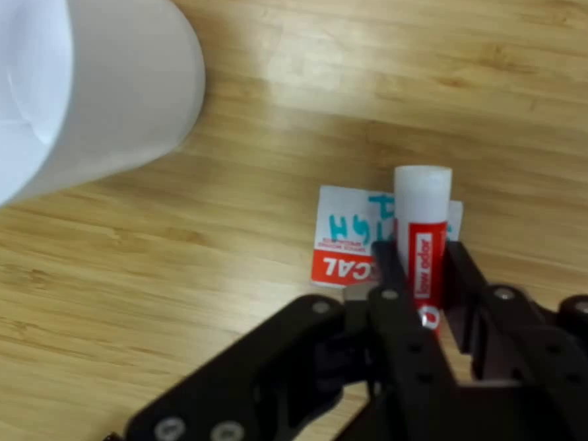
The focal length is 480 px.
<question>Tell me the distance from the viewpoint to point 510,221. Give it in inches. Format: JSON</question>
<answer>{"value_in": 6.7}</answer>
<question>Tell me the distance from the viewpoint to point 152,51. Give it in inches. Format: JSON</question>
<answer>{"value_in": 5.2}</answer>
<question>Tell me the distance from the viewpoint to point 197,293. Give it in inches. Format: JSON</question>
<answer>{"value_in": 7.7}</answer>
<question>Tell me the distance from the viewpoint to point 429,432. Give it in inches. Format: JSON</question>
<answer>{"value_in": 2.8}</answer>
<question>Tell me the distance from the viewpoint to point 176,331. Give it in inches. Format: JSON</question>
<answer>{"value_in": 7.9}</answer>
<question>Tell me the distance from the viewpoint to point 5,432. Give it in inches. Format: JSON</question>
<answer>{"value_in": 8.9}</answer>
